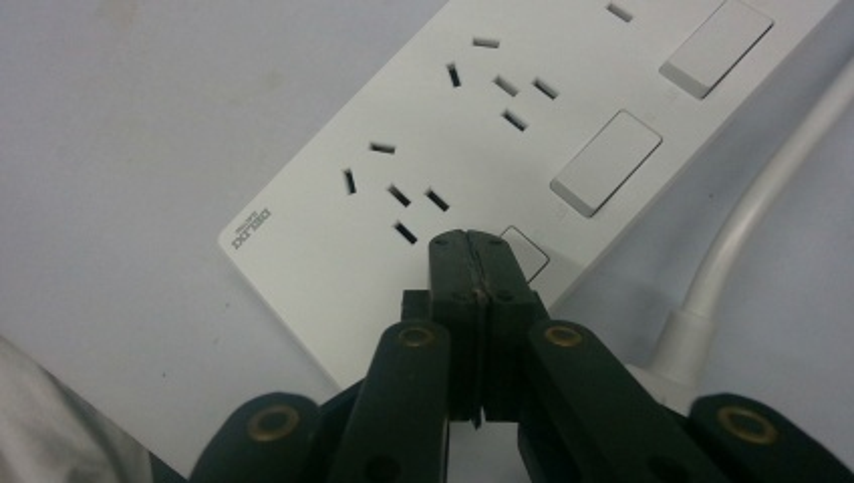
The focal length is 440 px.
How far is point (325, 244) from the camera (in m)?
0.128
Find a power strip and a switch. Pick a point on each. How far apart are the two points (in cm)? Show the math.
Power strip: pixel (538, 113), depth ≈ 12.4 cm
Switch: pixel (736, 25), depth ≈ 11.9 cm
Offset across the image ≈ 5.8 cm
Depth offset = 12.4 - 11.9 = 0.5 cm
Distance = √(offset across the image² + depth offset²) = √(5.8² + 0.5²) = 5.8 cm
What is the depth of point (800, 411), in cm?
12.0
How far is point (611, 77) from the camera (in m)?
0.123
